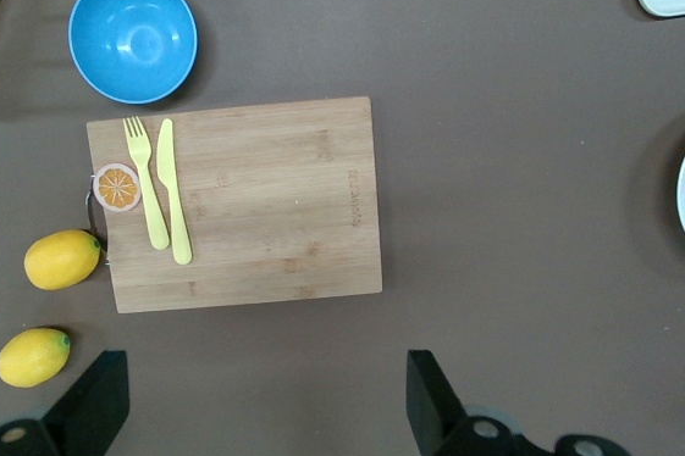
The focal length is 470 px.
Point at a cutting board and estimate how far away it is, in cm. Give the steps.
Location: (276, 176)
Edges: (106, 215), (375, 195)
Apparent span = √((375 - 106)² + (215 - 195)²) = 270 px
Actual span ≈ 32.2 cm
Depth = focal length · actual span / apparent span = 470 · 32.2 / 270 = 56.1 cm
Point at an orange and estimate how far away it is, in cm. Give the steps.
Location: (116, 183)
Edges: (116, 163), (116, 211)
Apparent span = 211 - 163 = 48 px
Actual span ≈ 5.7 cm
Depth = focal length · actual span / apparent span = 470 · 5.7 / 48 = 55.8 cm
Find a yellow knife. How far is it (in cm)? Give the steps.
Location: (165, 149)
Edges: (161, 124), (182, 264)
Apparent span = √((182 - 161)² + (264 - 124)²) = 142 px
Actual span ≈ 16.9 cm
Depth = focal length · actual span / apparent span = 470 · 16.9 / 142 = 55.9 cm
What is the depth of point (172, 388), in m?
0.61
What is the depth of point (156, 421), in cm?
62.2
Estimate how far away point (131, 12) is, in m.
0.52
